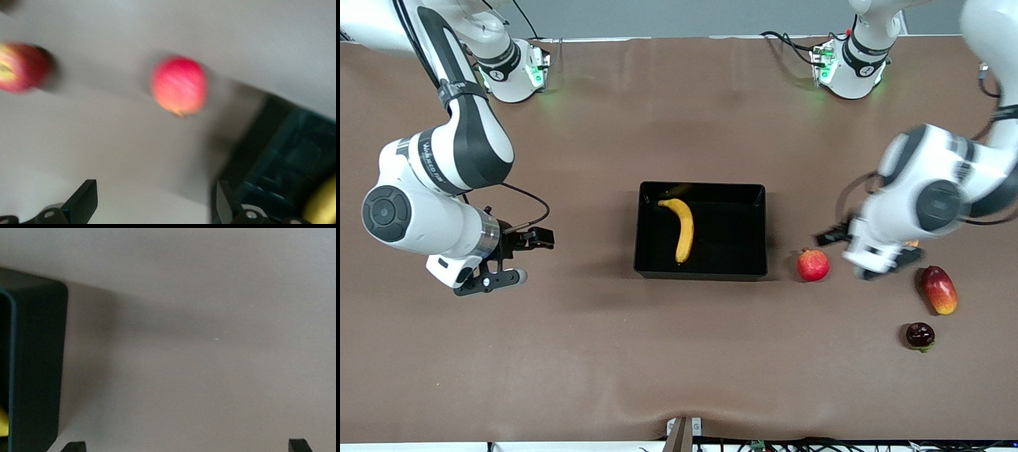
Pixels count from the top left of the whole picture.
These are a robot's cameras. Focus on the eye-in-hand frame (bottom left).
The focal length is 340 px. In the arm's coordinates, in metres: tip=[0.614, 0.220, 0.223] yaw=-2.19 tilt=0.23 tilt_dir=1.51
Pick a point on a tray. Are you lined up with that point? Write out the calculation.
Tray: at (37, 373)
Where the gripper would land: (238, 328)
Gap right in the picture ~ -0.209 m
Gap up in the picture ~ -0.042 m
Picture right, in the arm's axes = (cos(yaw), sin(yaw)) = (cos(-2.19), sin(-2.19)) = (-0.580, -0.814)
Picture up, in the arm's axes = (-sin(yaw), cos(yaw)) = (0.814, -0.580)
Move = gap right * picture right + gap up * picture up = -0.209 * (-0.580, -0.814) + (-0.042) * (0.814, -0.580) = (0.087, 0.194) m
Target = tip + move = (0.614, 0.220) + (0.087, 0.194) = (0.701, 0.414) m
Length of the move = sqrt(0.087**2 + 0.194**2) = 0.213 m
Lined up (within 0.02 m)? 0.213 >= 0.02, so no
